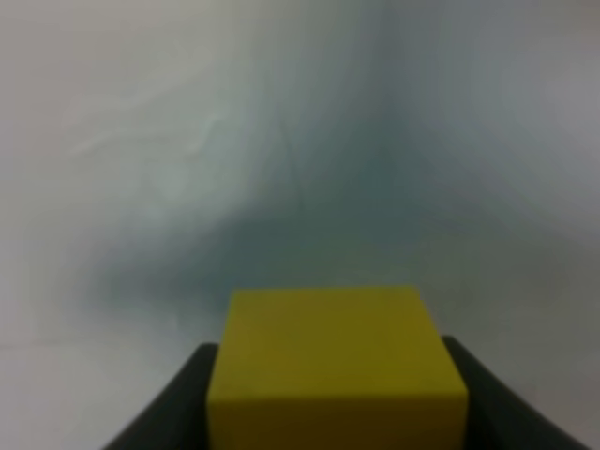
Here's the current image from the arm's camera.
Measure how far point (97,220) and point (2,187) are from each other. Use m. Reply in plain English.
Roughly 0.028 m in a straight line.
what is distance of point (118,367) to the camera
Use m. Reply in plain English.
Approximately 0.174 m.
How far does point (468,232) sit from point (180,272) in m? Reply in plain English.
Around 0.085 m.
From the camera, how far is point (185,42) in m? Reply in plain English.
About 0.160 m.
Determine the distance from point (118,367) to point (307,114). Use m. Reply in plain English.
approx 0.095 m
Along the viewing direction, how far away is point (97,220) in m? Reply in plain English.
The camera is 0.167 m from point (97,220).
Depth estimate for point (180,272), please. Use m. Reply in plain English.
It's 0.169 m away.
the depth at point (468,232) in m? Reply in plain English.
Roughly 0.167 m.
